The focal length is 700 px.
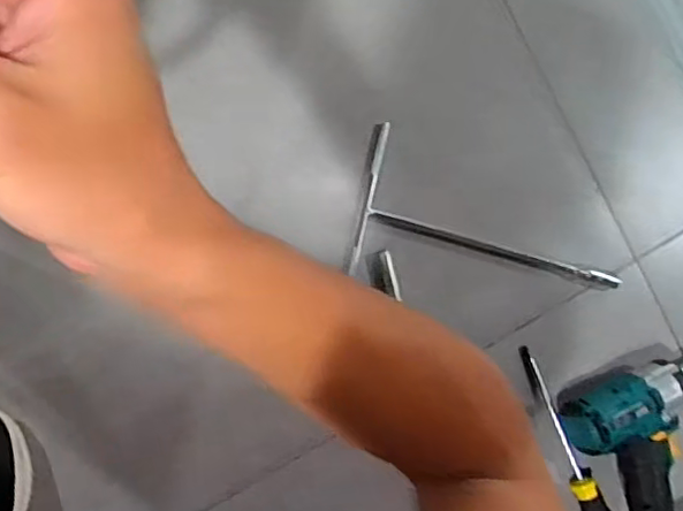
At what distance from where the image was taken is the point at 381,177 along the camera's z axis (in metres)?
0.70

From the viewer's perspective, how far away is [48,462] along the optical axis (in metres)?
0.62

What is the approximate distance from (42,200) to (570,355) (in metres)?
0.64

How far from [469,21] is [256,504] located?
52.0 centimetres

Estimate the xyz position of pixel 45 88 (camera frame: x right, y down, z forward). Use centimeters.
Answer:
(-7.2, -4.1, 17.0)

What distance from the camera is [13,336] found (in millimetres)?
627

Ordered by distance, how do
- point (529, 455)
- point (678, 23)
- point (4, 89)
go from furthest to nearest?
point (678, 23)
point (529, 455)
point (4, 89)

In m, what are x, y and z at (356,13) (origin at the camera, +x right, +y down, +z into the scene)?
(0.014, -0.241, 0.723)

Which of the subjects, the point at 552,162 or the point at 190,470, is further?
the point at 552,162

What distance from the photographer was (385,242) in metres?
0.69

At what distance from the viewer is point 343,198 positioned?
68.5 cm

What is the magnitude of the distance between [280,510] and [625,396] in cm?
35.3

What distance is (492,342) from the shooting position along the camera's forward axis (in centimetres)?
69.6

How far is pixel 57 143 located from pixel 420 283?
1.769 feet

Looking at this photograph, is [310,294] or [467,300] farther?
[467,300]

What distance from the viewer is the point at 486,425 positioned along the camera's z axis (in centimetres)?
30.7

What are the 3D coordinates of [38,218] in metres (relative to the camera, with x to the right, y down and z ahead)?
(-0.079, -0.010, 0.180)

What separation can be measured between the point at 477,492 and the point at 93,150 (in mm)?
220

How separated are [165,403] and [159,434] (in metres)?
0.03

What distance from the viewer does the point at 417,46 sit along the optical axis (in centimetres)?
71.1

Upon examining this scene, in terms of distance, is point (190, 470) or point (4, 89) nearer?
point (4, 89)

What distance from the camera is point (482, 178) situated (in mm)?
714

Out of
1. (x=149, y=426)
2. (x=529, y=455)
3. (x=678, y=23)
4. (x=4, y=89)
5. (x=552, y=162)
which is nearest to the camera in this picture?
(x=4, y=89)
